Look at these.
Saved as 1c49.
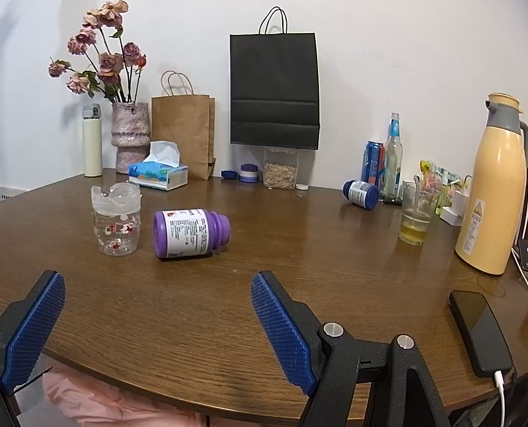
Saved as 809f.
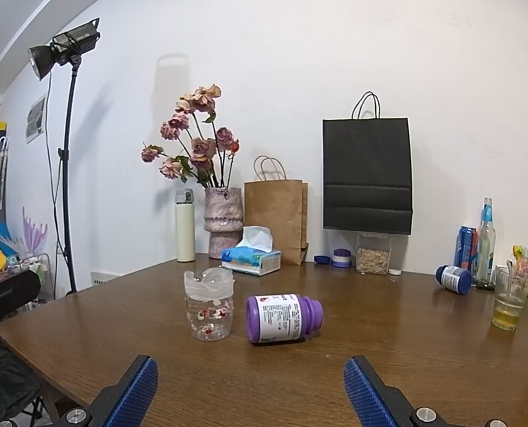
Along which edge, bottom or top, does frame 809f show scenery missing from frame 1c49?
top
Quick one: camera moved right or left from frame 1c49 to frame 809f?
left
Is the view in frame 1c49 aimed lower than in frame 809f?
yes
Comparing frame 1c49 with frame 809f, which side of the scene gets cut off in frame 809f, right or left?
right
